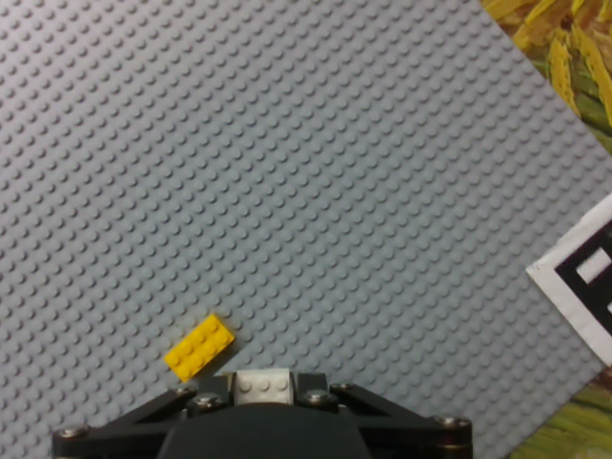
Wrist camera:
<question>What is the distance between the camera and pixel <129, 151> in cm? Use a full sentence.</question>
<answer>Pixel <129, 151> appears at a camera distance of 28.1 cm.</answer>
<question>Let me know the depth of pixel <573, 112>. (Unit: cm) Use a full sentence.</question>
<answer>Pixel <573, 112> lies at roughly 29.5 cm from the camera.</answer>
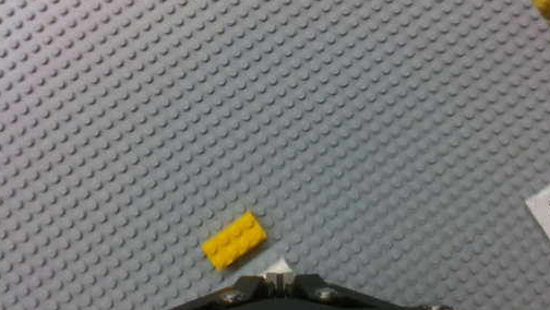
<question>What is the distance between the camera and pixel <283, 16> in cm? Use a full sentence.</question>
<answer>Pixel <283, 16> appears at a camera distance of 27.3 cm.</answer>
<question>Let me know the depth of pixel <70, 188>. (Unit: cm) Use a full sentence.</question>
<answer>Pixel <70, 188> lies at roughly 27.4 cm from the camera.</answer>
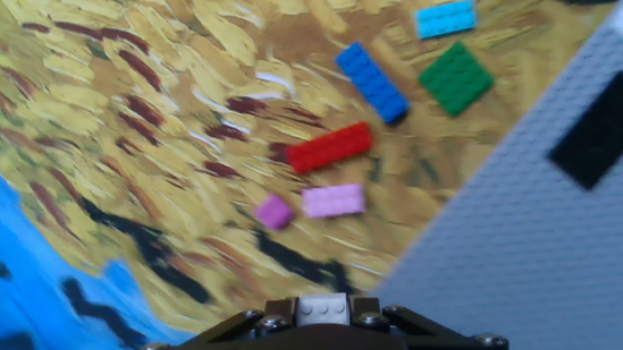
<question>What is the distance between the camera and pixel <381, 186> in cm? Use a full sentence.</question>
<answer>Pixel <381, 186> appears at a camera distance of 29.3 cm.</answer>
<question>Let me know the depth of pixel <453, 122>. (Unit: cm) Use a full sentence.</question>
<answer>Pixel <453, 122> lies at roughly 29.0 cm from the camera.</answer>
